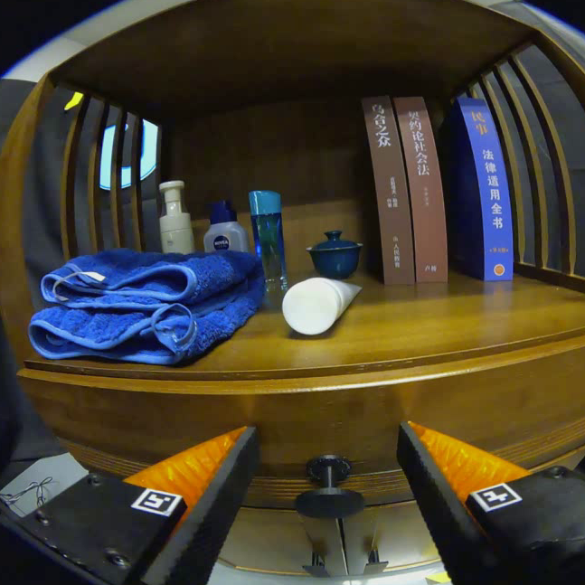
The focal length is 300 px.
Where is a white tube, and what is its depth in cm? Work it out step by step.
Position in the image: (317, 304)
Edges: (296, 283), (338, 318)
Span in the image = √((338 - 296)² + (318 - 283)²) = 55 px
Physical span ≈ 3.5 cm
Depth = focal length · physical span / span in the image = 300 · 3.5 / 55 = 19.1 cm
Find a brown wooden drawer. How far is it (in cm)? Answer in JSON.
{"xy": [465, 408], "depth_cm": 13.1}
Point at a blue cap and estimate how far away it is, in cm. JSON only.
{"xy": [221, 212], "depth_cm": 35.3}
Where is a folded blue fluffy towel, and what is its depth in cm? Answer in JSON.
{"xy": [148, 302], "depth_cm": 16.3}
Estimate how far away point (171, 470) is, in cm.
8.5
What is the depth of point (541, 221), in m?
0.26
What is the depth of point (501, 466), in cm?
8.1
